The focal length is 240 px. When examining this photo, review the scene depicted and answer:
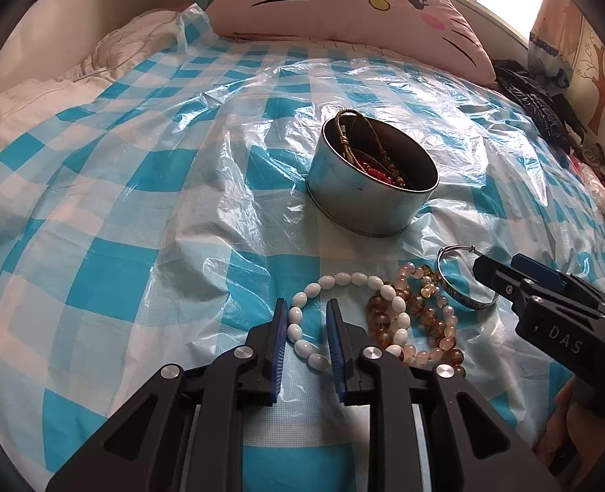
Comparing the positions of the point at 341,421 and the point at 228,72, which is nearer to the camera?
the point at 341,421

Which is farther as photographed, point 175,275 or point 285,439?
point 175,275

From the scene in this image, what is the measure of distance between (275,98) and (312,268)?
9.16 inches

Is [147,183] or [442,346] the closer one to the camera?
[442,346]

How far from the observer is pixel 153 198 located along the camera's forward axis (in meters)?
0.164

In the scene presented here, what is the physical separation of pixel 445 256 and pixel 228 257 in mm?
154

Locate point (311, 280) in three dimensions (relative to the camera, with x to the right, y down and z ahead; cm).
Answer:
(0.5, 2.0, 14.1)

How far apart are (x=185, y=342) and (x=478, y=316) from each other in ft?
0.571

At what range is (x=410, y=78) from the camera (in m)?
0.472

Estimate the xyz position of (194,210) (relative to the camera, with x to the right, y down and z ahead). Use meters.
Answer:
(-0.074, -0.025, 0.154)

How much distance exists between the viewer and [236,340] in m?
0.094

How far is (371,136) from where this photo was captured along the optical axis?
200mm

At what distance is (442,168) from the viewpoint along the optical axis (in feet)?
0.741

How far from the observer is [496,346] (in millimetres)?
107

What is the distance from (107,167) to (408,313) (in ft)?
0.882

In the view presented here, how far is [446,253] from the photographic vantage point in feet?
0.544

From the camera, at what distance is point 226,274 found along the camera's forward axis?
4.88 inches
